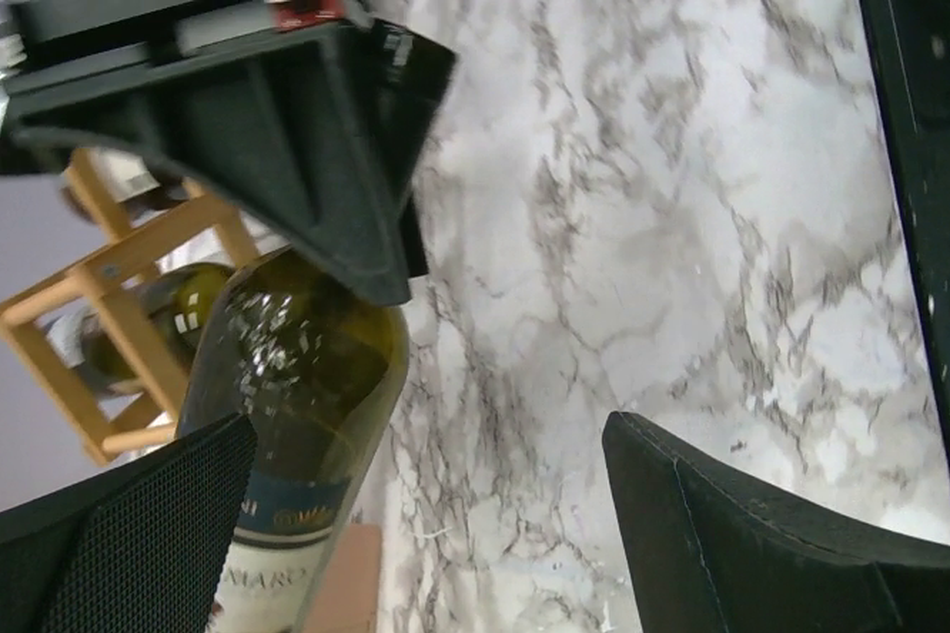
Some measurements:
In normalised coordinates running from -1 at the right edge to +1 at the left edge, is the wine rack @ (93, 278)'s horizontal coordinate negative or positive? positive
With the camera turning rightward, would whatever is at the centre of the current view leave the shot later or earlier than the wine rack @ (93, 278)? later
